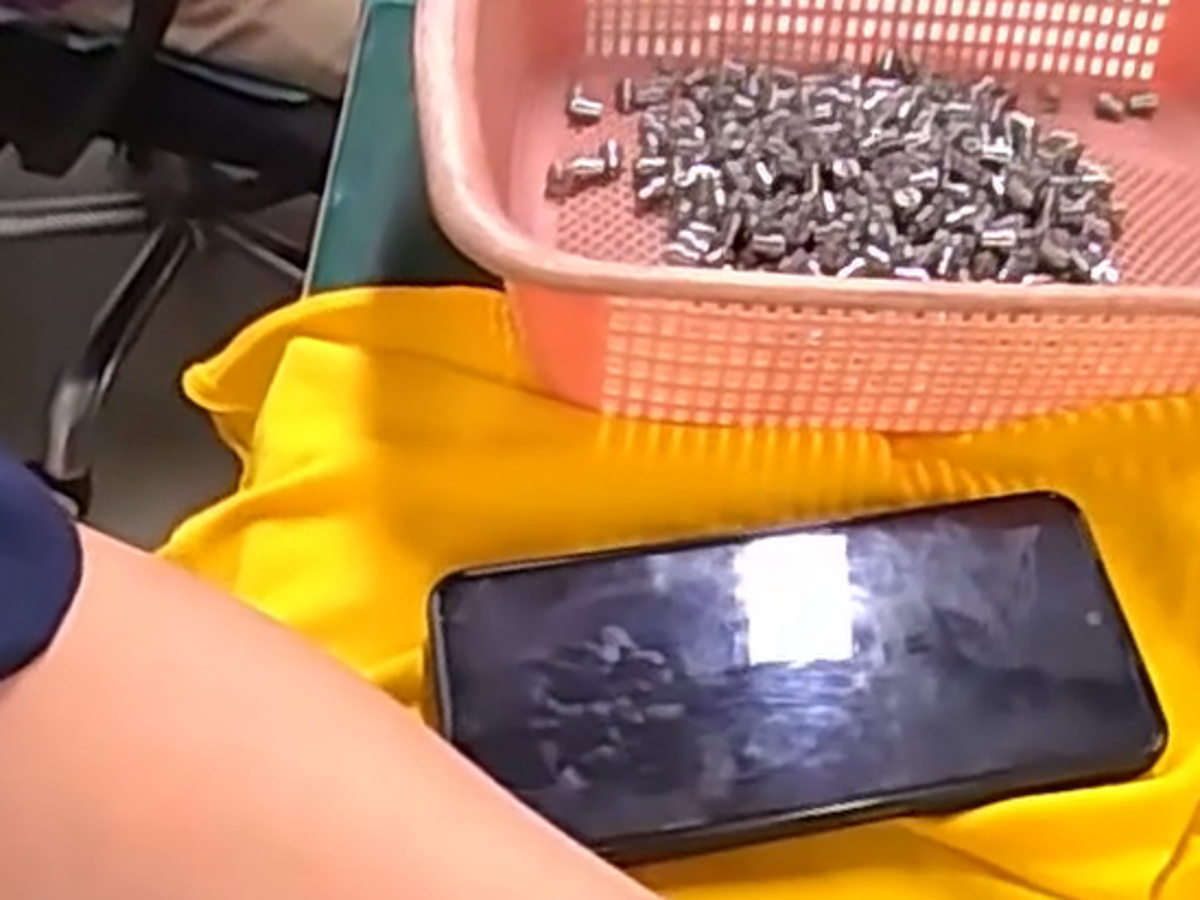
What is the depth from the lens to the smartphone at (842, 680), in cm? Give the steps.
Edge pixels: (441, 736), (1132, 633)
Actual size across the line of sight ≈ 16.2 cm
Size in pixels = sqrt((1132 - 441)^2 + (736 - 633)^2) = 699 px
Focal length ≈ 1470 px
Depth = focal length * actual size / size in pixels = 1470 * 16.2 / 699 = 34.1 cm
